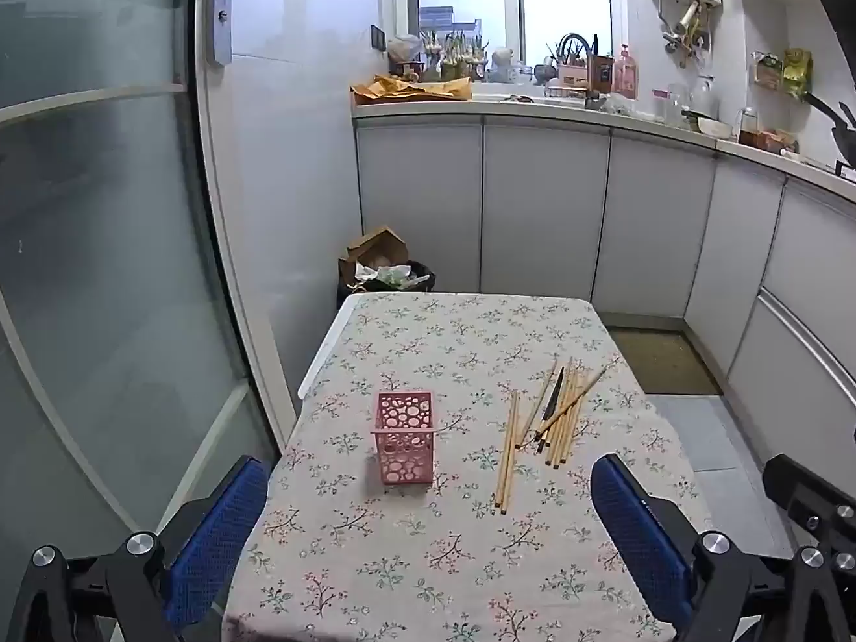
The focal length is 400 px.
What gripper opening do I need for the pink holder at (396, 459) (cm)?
6.8
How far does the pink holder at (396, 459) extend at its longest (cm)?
12.1
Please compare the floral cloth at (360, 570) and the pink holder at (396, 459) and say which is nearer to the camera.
floral cloth
